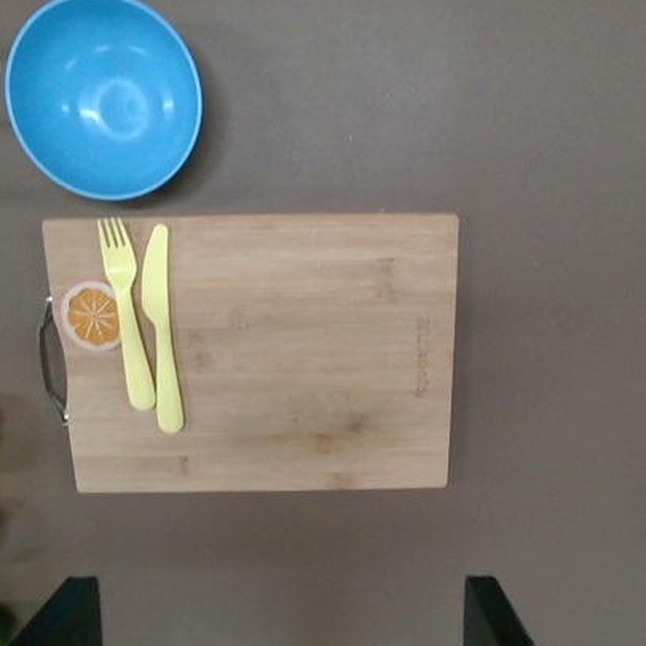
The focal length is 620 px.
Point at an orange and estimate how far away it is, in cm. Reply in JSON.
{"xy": [88, 302], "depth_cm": 50.0}
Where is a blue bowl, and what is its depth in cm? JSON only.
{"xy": [102, 82], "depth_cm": 45.9}
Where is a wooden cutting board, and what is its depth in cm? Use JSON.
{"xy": [315, 321], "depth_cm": 51.0}
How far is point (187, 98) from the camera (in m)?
0.445
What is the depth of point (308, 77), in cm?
47.3
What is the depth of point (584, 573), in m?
0.593
